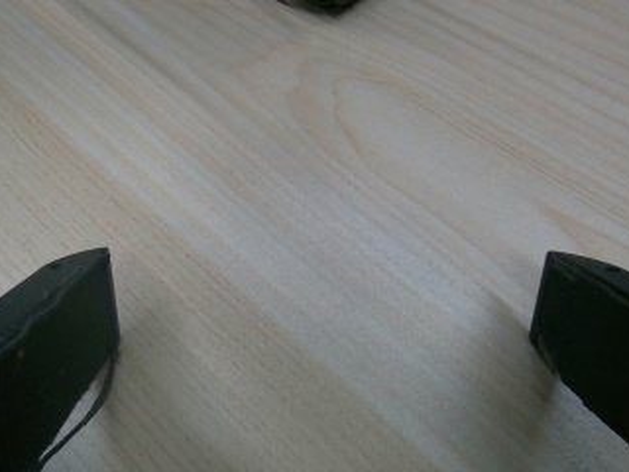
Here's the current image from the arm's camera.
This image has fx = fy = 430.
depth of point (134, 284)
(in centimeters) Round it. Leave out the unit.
10

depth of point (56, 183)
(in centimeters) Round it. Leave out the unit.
11

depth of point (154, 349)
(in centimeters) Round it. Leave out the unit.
9

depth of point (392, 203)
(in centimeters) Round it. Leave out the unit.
12

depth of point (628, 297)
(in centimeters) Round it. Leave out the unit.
7

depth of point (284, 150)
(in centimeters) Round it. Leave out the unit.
12

